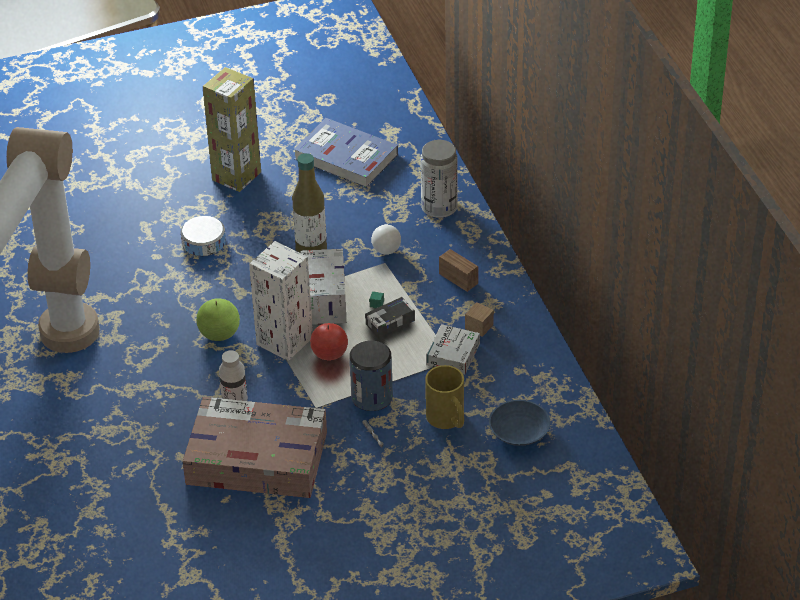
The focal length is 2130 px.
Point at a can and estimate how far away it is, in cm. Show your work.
Pixel: (203, 236)
Edge pixels: (181, 236), (225, 236)
Size in pixels = 225 - 181 = 44 px
Real size ≈ 8.4 cm
Depth = focal length * real size / size in pixels = 2130 * 8.4 / 44 = 406.6 cm
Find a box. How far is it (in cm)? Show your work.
Pixel: (453, 348)
Edge pixels: (431, 344), (474, 354)
Size in pixels = sqrt((474 - 431)^2 + (354 - 344)^2) = 44 px
Real size ≈ 8.0 cm
Depth = focal length * real size / size in pixels = 2130 * 8.0 / 44 = 387.3 cm
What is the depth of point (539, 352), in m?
3.87
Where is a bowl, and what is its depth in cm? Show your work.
Pixel: (519, 422)
Edge pixels: (489, 423), (549, 423)
Size in pixels = 549 - 489 = 60 px
Real size ≈ 10.5 cm
Depth = focal length * real size / size in pixels = 2130 * 10.5 / 60 = 372.8 cm
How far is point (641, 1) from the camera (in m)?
5.97
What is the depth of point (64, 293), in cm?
381.4
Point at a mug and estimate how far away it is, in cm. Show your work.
Pixel: (445, 397)
Edge pixels: (444, 365), (444, 428)
Size in pixels = 428 - 365 = 63 px
Real size ≈ 11.0 cm
Depth = focal length * real size / size in pixels = 2130 * 11.0 / 63 = 371.9 cm
